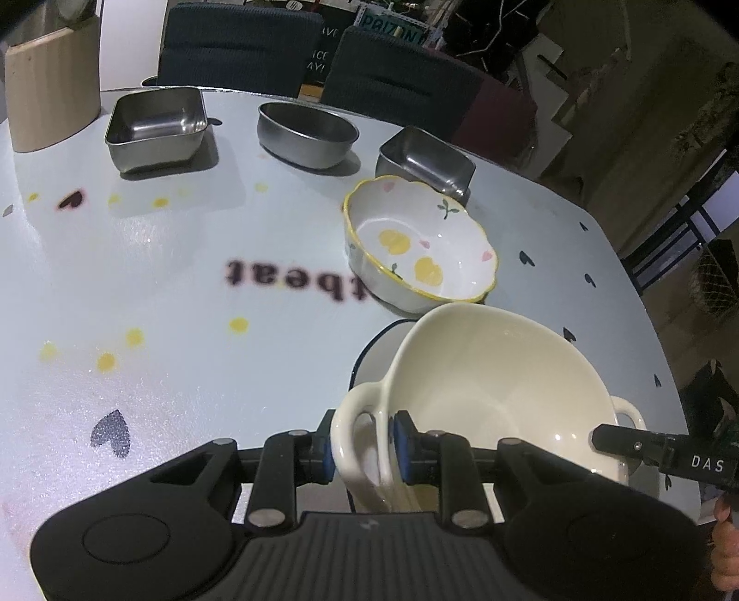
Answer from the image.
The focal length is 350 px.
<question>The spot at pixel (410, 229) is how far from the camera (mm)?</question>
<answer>Roughly 331 millimetres.</answer>
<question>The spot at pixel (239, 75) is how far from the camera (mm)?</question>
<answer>Roughly 615 millimetres.</answer>
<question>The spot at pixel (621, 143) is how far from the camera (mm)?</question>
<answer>Roughly 1917 millimetres.</answer>
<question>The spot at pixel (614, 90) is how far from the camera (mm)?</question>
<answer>Roughly 1503 millimetres.</answer>
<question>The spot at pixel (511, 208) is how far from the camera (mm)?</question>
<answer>Roughly 473 millimetres.</answer>
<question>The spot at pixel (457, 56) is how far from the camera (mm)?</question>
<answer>Roughly 1343 millimetres.</answer>
